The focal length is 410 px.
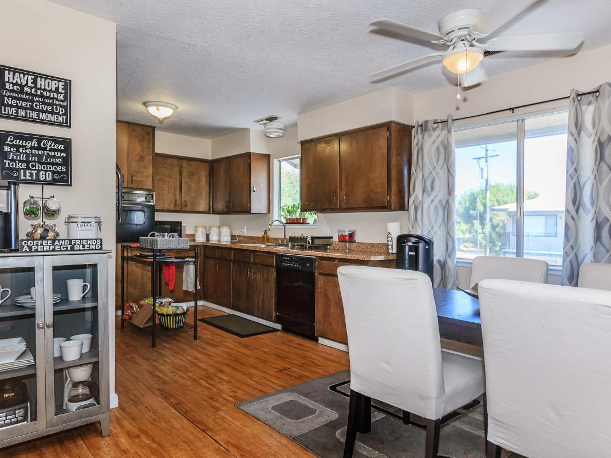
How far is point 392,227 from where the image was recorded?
4.12m

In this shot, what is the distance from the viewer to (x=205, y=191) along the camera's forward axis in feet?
21.1

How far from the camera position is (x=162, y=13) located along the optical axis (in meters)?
2.62

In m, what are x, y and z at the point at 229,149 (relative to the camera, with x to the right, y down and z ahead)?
(-1.14, -1.19, 6.21)

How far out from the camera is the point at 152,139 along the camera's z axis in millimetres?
5530

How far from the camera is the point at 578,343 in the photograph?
1260mm

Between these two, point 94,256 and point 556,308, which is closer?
point 556,308

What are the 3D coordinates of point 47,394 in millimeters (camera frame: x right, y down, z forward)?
(-1331, 857, 2163)

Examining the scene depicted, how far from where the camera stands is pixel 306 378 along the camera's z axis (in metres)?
3.18

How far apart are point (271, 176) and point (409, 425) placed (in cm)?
421

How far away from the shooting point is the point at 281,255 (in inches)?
178

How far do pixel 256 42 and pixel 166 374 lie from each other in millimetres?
2631

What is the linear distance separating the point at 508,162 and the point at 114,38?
3251mm

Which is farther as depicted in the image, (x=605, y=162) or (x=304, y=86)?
(x=304, y=86)

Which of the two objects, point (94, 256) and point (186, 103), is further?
point (186, 103)

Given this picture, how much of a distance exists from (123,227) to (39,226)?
10.3 ft

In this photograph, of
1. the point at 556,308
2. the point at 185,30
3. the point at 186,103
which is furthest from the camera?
the point at 186,103

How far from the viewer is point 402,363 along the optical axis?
1.77 meters

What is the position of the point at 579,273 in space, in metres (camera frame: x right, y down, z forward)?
(2.01, 0.33, 2.98)

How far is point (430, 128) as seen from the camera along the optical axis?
13.1ft

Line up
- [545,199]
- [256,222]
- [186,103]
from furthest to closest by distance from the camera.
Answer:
[256,222] > [186,103] > [545,199]

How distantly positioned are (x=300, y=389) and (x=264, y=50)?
2541 mm

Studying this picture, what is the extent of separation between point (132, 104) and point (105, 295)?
3.01 metres
